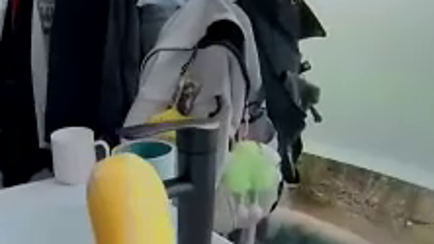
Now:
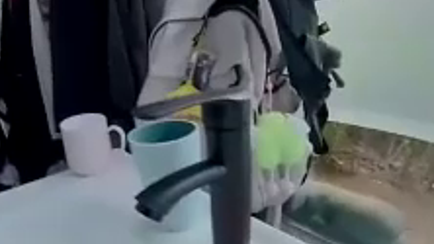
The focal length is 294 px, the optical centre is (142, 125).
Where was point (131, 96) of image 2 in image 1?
[119, 115]
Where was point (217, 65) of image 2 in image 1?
[201, 94]
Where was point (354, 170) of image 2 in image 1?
[332, 203]
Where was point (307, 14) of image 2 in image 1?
[290, 53]
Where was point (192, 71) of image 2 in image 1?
[178, 97]
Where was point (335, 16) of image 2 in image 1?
[319, 55]
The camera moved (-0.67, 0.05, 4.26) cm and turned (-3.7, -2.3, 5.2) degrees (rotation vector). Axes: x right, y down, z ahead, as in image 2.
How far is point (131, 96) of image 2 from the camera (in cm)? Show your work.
In image 1: (119, 115)
Lens distortion: small
Corrected for the turn = (119, 115) rotated by (3.7, 2.3, -5.2) degrees = (129, 98)
Disparity in x = 129 - 131 = -2 px, too small to triangulate
Estimated depth: about 81.6 cm
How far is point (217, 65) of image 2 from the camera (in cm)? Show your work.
In image 1: (201, 94)
Lens distortion: small
Corrected for the turn = (201, 94) rotated by (3.7, 2.3, -5.2) degrees = (210, 68)
Disparity in x = 210 - 217 = -7 px, too small to triangulate
Estimated depth: about 54.2 cm
